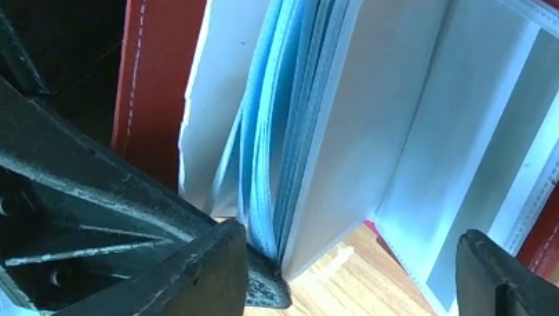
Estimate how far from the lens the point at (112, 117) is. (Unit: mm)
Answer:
209 millimetres.
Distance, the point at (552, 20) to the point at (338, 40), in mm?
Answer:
52 millimetres.
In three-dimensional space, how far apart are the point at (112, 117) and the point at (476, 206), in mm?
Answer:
123 millimetres.
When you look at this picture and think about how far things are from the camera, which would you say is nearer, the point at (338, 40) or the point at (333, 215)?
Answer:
The point at (338, 40).
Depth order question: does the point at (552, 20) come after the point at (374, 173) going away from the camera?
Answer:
Nope.
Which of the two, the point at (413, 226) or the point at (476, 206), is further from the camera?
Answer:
The point at (413, 226).
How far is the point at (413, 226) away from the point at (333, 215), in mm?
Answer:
31 millimetres.
